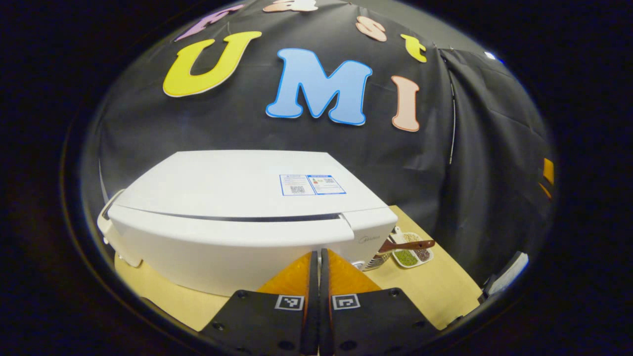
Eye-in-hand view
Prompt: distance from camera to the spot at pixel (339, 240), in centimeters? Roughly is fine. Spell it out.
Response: fourteen centimetres

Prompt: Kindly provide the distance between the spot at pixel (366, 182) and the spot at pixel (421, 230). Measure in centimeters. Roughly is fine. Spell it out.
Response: thirty-four centimetres

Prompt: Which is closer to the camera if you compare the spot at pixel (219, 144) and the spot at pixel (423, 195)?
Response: the spot at pixel (219, 144)

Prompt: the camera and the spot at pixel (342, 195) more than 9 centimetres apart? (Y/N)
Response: Y

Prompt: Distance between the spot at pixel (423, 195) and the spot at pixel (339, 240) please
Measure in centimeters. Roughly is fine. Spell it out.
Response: eighty-one centimetres

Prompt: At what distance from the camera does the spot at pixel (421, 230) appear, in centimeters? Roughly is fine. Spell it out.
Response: fifty-three centimetres

